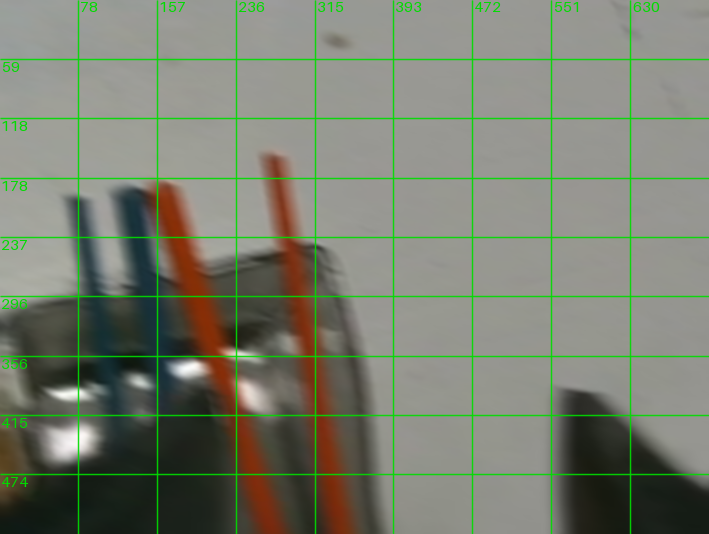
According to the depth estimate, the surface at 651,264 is 35.6 cm from the camera.
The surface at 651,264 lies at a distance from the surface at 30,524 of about 29.4 cm.
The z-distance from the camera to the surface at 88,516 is 9.6 cm.
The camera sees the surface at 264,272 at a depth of 26.2 cm.
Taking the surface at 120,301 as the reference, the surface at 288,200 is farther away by 7.4 cm.
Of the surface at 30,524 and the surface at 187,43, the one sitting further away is the surface at 187,43.
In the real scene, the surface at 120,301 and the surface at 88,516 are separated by 15.5 cm, point to point.
